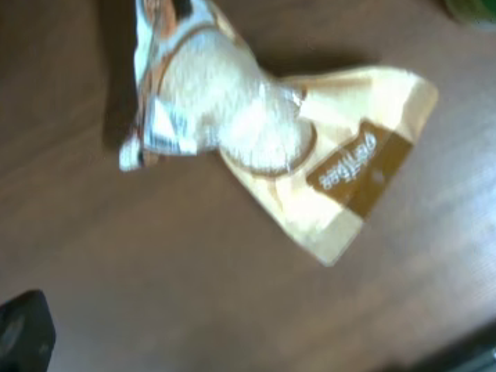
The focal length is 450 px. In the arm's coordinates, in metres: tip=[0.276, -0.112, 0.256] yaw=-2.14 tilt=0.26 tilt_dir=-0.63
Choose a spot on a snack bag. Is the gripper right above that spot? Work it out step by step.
Snack bag: pixel (313, 136)
Going straight down, the gripper lands at: (286, 145)
Offset right in the image ≈ 0.020 m
Offset up in the image ≈ 0.007 m
Image right, in the arm's axes = (cos(yaw), sin(yaw)) = (cos(-2.14), sin(-2.14)) = (-0.539, -0.842)
Image up, in the arm's axes = (-sin(yaw), cos(yaw)) = (0.842, -0.539)
Move = offset right × image right + offset up × image up = 0.020 × (-0.539, -0.842) + 0.007 × (0.842, -0.539) = (-0.005, -0.021) m
Goal = tip + move = (0.276, -0.112) + (-0.005, -0.021) = (0.271, -0.133) m
Length of the move = √((-0.005)² + (-0.021)²) = 0.022 m
Lined up (within 0.02 m)? 0.022 ≥ 0.02, so no
